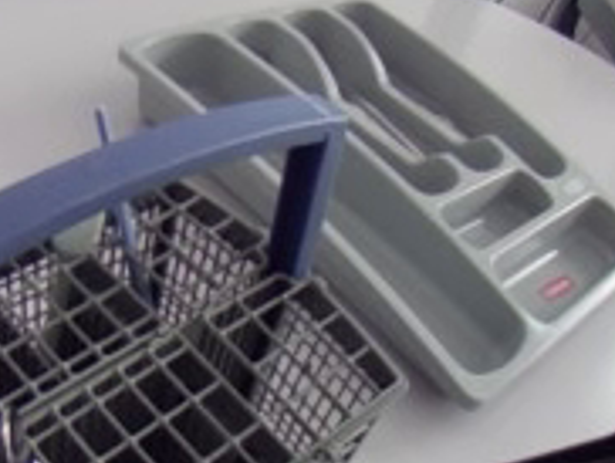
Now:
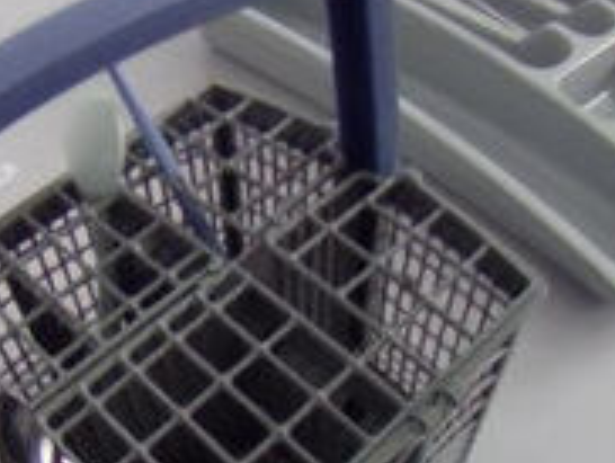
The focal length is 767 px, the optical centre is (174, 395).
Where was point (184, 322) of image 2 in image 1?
[136, 370]
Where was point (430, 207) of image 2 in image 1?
[329, 310]
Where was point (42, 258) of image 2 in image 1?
[10, 289]
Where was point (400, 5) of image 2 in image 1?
[319, 117]
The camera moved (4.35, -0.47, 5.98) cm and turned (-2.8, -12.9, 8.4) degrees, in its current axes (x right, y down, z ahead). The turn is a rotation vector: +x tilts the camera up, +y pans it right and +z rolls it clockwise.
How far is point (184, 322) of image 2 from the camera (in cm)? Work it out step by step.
Match in image 1: (136, 370)
Lens distortion: small
Without the rotation = (136, 370) rotated by (2.8, 12.9, -8.4) degrees = (304, 325)
Shift in x = 304 − 184 = 120 px
Pixels from centre = 304 − 174 = 130 px
Depth = (focal length × move right − pixels from centre × move ahead) ÷ shift = (767 × 4.35 − 130 × 5.98) ÷ 120 = (3336.45 − 777.4) ÷ 120 = 2559.05 ÷ 120 = 21.3 cm
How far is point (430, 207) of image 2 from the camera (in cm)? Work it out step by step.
Match in image 1: (329, 310)
Lens distortion: too large to triangulate
Depth ≈ 22.9 cm
